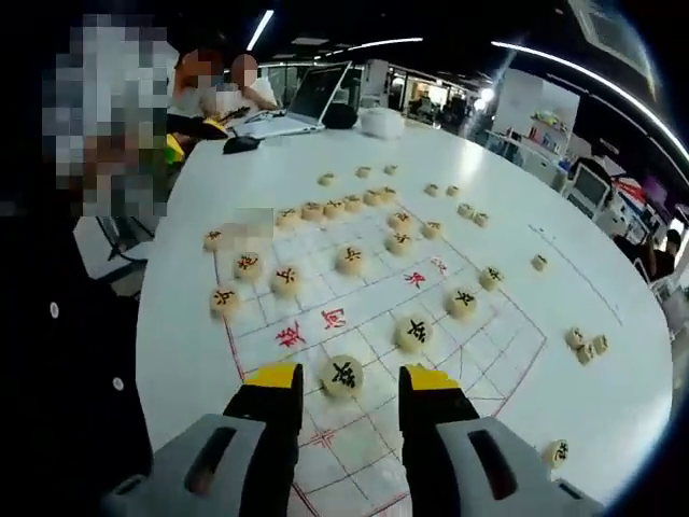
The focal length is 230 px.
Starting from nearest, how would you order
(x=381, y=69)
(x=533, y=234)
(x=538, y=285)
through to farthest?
(x=538, y=285), (x=533, y=234), (x=381, y=69)

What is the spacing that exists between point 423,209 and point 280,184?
0.220m

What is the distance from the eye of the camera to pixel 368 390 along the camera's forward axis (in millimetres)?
130

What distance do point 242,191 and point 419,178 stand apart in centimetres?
31.2

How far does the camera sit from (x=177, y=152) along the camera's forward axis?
17.0cm

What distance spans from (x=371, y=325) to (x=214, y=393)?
127 millimetres

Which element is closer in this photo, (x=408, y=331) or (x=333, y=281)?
(x=408, y=331)

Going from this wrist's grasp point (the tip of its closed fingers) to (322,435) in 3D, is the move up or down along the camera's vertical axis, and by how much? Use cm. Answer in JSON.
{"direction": "down", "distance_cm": 4.9}

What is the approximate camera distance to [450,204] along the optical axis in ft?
1.084

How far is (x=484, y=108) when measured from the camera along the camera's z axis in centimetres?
348.0

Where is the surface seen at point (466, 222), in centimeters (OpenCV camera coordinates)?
(16.8, -5.4, 29.5)

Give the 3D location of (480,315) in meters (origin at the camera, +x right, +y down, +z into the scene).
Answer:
(0.119, 0.050, 0.179)

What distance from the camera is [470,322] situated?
0.564 feet

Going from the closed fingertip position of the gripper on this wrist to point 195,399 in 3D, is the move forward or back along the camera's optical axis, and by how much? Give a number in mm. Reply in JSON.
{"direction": "back", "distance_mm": 21}

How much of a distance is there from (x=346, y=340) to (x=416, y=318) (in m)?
0.054

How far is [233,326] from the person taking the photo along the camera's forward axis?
15.4 cm

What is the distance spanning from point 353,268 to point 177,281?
177 millimetres

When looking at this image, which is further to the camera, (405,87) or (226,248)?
(405,87)

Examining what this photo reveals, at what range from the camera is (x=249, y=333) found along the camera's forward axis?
0.500 feet

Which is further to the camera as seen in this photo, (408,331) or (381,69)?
(381,69)

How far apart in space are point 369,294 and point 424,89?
575.4 centimetres

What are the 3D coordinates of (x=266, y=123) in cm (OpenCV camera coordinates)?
(-32.4, -52.9, 72.4)

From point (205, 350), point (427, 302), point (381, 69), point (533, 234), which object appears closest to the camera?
point (205, 350)

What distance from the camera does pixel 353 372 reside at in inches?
5.04

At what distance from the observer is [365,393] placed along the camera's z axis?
128mm

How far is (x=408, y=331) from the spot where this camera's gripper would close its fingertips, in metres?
0.040

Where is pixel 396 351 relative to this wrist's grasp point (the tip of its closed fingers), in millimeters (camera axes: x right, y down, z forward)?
(22, 11, 25)
